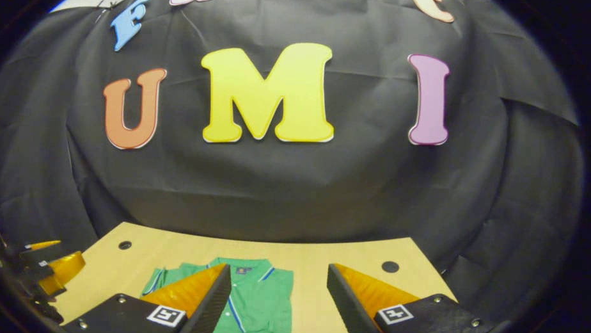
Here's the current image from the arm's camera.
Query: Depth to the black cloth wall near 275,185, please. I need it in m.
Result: Around 0.546 m
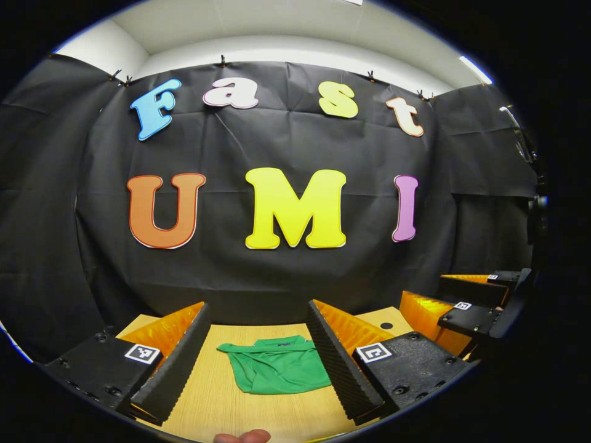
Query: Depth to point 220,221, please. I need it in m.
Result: Around 0.579 m
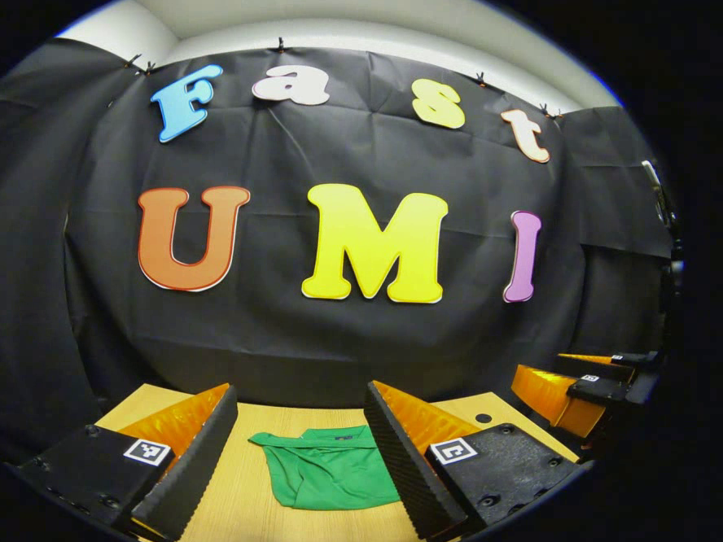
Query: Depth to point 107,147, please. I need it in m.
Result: Around 0.376 m
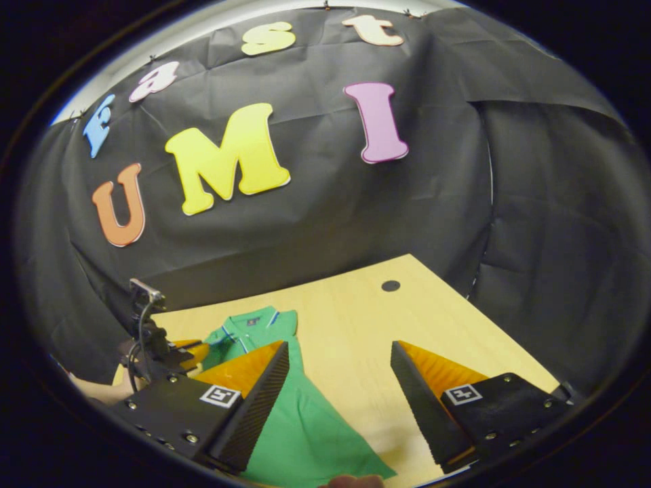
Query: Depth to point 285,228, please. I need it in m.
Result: Around 0.618 m
